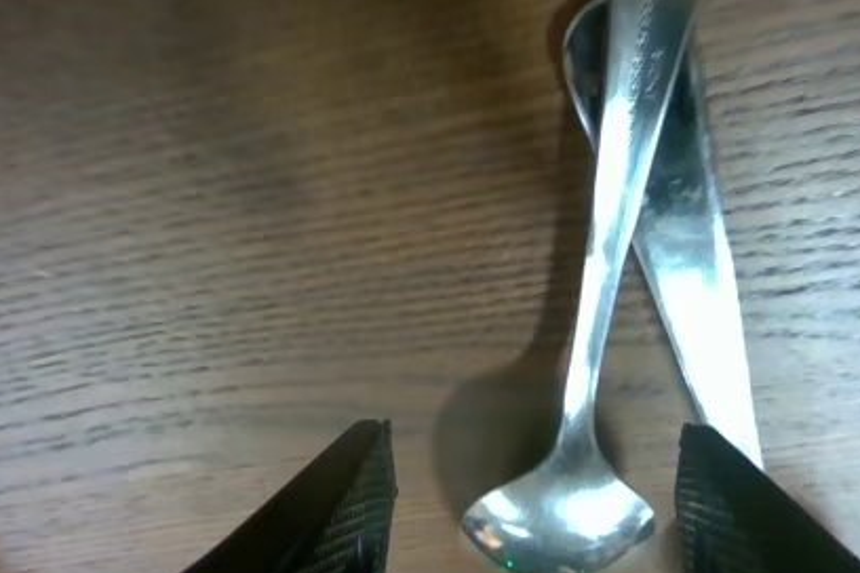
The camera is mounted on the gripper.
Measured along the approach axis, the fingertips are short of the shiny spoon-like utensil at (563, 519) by 4.0 centimeters.
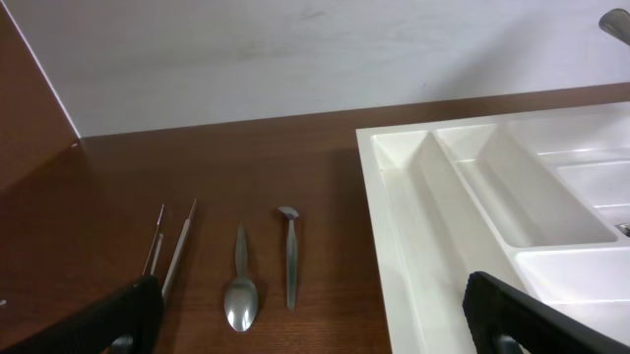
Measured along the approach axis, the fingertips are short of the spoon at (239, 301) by 11.9 centimeters.
